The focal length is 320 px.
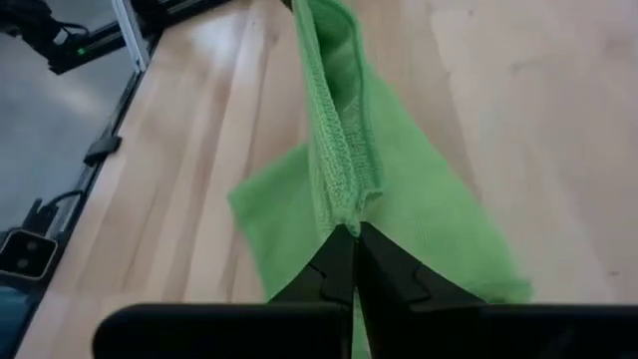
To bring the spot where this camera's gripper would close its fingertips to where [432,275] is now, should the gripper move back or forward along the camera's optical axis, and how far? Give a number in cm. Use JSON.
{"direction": "back", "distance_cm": 4.0}

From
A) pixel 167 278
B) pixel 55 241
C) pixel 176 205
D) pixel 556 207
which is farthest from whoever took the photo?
pixel 55 241

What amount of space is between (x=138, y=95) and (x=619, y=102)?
1.650ft

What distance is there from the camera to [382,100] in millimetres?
267

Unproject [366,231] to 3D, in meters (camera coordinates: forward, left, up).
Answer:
(0.098, -0.014, -0.015)

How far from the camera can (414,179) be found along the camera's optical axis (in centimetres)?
22.2

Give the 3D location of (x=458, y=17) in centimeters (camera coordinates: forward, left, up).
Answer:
(29.1, -12.6, 14.9)

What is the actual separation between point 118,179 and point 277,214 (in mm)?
223

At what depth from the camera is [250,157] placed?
30.2 cm

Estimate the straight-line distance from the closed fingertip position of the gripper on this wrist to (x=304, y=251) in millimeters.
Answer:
127

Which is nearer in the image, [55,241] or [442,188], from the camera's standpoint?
[442,188]

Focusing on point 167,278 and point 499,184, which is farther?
point 167,278

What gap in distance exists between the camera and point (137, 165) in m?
0.36

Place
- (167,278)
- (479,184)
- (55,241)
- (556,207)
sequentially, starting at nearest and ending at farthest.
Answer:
(556,207)
(479,184)
(167,278)
(55,241)

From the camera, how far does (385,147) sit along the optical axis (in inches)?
9.46

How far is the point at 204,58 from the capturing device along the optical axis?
421 millimetres

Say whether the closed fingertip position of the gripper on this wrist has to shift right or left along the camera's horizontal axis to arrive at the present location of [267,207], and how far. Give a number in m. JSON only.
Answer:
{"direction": "left", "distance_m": 0.052}

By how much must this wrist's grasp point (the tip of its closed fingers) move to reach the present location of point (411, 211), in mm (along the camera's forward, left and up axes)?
(102, -49, -1)

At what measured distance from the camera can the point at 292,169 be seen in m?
0.27

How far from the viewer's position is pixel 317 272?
70mm

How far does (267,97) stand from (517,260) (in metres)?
0.26

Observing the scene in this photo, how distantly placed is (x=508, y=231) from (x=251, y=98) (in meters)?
0.27

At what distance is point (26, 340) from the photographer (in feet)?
0.96

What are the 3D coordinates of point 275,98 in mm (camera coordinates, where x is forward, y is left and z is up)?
(330, 44, 86)

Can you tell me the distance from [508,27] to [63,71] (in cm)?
70.0

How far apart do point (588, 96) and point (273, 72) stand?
0.900 ft

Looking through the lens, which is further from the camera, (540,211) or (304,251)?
(304,251)
